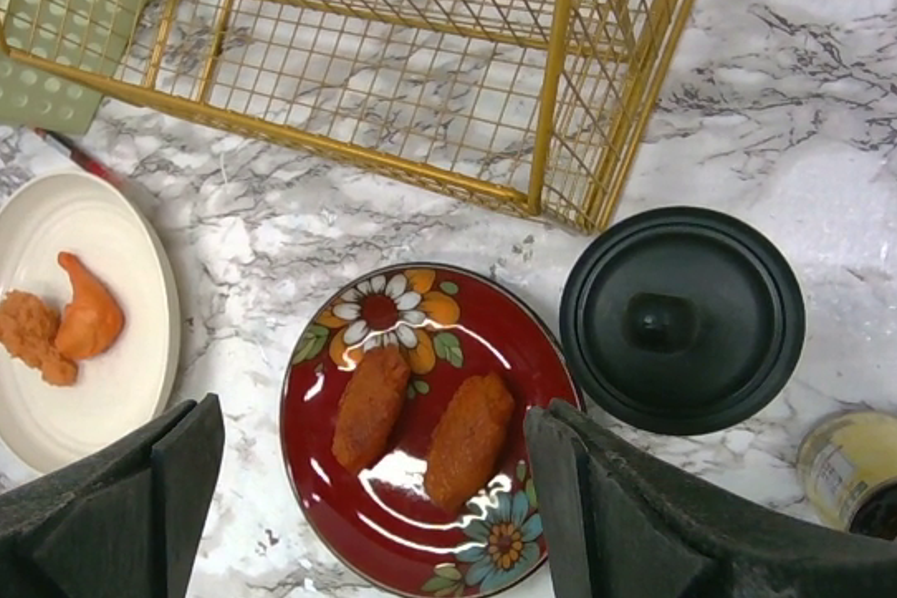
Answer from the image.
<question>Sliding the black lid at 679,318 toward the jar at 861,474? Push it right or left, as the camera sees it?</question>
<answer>Right.</answer>
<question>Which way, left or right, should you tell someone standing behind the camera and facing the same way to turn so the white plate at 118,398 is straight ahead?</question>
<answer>Left.</answer>
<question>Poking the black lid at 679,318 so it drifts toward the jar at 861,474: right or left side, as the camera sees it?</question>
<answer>Left.</answer>
